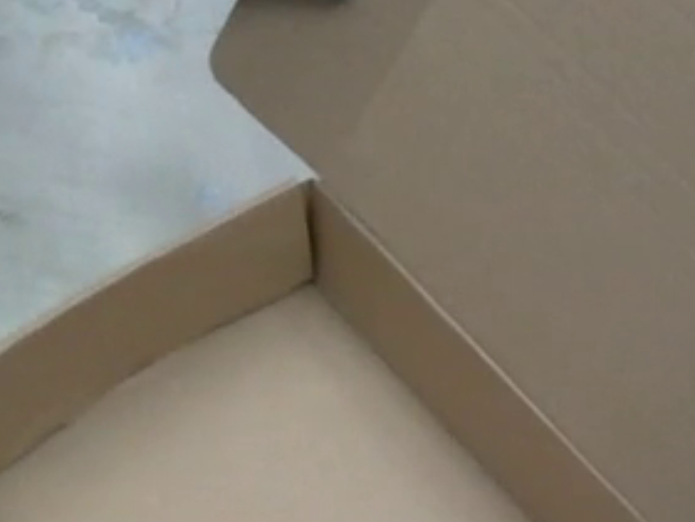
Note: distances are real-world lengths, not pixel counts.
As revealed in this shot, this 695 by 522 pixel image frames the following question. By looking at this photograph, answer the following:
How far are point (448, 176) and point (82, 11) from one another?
0.302 m

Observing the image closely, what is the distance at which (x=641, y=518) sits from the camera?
13.85 inches

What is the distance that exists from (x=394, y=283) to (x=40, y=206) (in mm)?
183

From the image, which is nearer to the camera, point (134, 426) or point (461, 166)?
point (461, 166)

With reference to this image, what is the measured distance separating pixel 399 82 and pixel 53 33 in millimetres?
274

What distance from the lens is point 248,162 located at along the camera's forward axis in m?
0.558

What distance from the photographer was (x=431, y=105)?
1.287ft

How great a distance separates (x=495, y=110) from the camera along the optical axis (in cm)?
37.8

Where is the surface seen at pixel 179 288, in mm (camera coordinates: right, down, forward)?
(-64, 12, 453)

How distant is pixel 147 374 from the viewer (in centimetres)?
47.6

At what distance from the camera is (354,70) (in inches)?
16.01

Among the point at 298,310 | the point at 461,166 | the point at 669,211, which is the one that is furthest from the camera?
the point at 298,310

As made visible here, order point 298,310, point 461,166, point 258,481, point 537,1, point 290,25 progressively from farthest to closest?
point 298,310 > point 258,481 > point 290,25 > point 461,166 > point 537,1

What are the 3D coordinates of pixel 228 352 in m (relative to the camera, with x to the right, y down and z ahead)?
(-0.049, 0.040, 0.484)

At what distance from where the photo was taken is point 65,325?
425 mm

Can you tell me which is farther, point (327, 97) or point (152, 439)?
point (152, 439)

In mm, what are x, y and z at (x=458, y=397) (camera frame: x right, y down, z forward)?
(46, 56, 441)

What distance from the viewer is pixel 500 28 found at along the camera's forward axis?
373 millimetres

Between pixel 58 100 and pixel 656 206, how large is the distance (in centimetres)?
34.1

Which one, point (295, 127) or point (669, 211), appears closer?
point (669, 211)

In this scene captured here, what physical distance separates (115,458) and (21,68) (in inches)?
9.19

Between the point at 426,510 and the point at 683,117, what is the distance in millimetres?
194

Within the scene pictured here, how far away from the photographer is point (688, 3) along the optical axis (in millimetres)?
327
